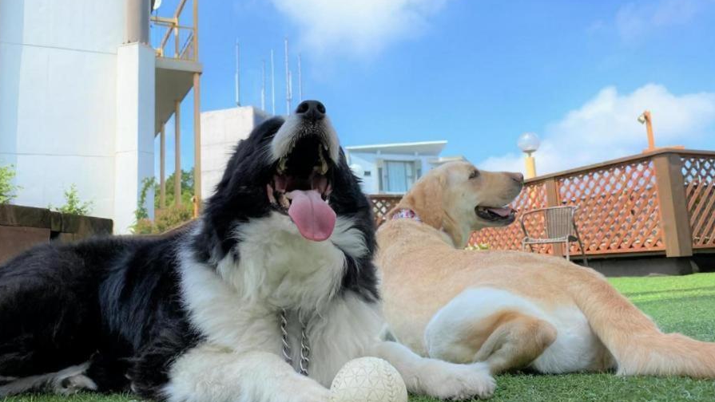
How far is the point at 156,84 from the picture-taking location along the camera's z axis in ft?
54.5

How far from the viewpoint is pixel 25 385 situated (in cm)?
232

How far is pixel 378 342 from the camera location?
2.25m

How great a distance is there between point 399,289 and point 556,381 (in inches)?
48.0

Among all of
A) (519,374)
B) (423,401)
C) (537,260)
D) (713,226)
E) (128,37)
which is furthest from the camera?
(128,37)

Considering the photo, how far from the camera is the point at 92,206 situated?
1413cm

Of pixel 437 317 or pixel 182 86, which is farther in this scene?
pixel 182 86

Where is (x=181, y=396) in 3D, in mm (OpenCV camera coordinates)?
(-626, 696, 1889)

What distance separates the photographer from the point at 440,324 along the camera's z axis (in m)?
2.61

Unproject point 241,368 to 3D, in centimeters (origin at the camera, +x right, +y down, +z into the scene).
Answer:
(-41, 59, 187)

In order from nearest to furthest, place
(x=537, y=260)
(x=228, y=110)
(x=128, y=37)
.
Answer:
(x=537, y=260) → (x=128, y=37) → (x=228, y=110)

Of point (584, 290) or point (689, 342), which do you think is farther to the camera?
point (584, 290)

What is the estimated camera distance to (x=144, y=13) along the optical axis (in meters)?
15.3

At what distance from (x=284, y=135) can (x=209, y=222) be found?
497 millimetres

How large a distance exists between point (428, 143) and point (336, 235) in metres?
33.4

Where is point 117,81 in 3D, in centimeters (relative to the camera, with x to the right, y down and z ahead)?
(-662, -330, 1481)

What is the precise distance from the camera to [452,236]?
4.73 meters

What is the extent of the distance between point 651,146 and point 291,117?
46.7 ft

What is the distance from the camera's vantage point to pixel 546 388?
6.68 feet

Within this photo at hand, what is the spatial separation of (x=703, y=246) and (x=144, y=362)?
36.6 ft

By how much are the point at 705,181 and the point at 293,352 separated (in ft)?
37.7

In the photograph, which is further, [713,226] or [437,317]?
[713,226]

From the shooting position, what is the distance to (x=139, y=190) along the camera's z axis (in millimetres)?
14208
